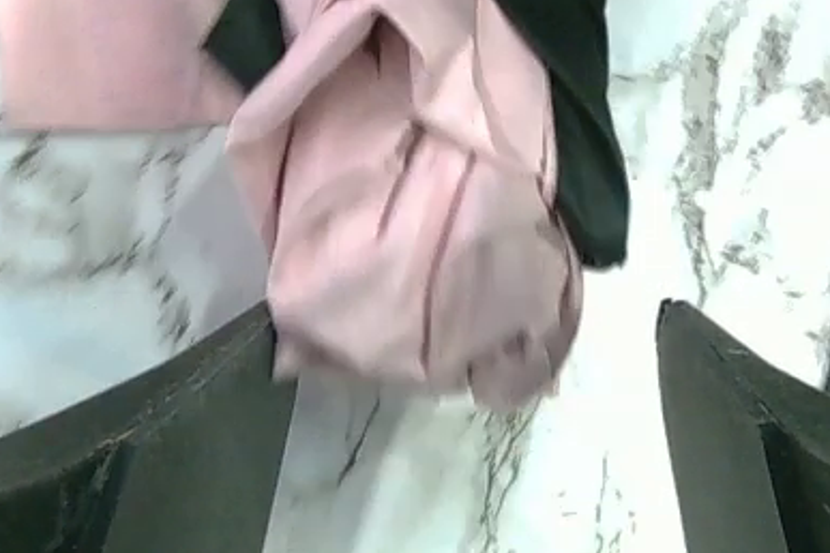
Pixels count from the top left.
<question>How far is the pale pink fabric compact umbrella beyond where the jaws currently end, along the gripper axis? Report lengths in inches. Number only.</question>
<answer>0.3</answer>
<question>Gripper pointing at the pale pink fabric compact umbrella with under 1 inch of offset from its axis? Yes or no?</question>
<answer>no</answer>
